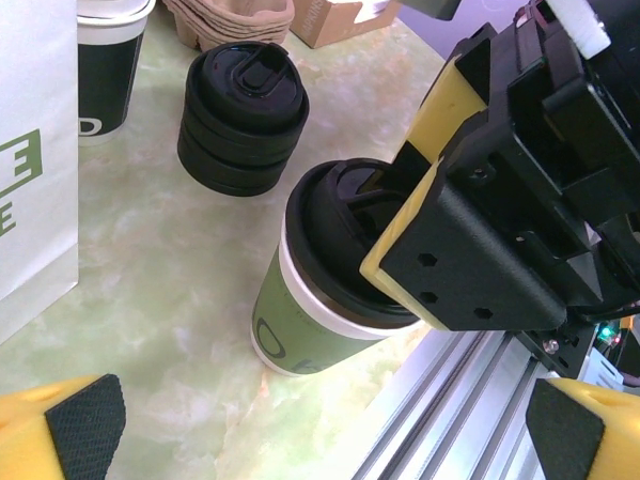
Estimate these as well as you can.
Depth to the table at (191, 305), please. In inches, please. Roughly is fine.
Estimated at 11 in.
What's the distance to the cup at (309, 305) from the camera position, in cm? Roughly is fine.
Around 19 cm.
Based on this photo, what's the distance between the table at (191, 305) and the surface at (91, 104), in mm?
Looks like 148 mm.
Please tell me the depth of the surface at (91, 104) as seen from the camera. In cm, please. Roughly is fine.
It's roughly 27 cm from the lens.
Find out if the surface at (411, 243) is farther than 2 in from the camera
yes
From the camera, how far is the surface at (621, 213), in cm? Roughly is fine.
I'd say 11 cm.
